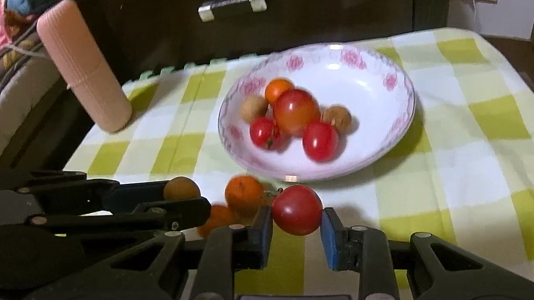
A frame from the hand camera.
closer one? the green-and-white checked cloth @ (483, 172) / the red cherry tomato @ (296, 209)
Answer:
red cherry tomato
Test: the red cherry tomato @ (296, 209) width greater than 1.3 centimeters? (Y/N)
Answer:
Y
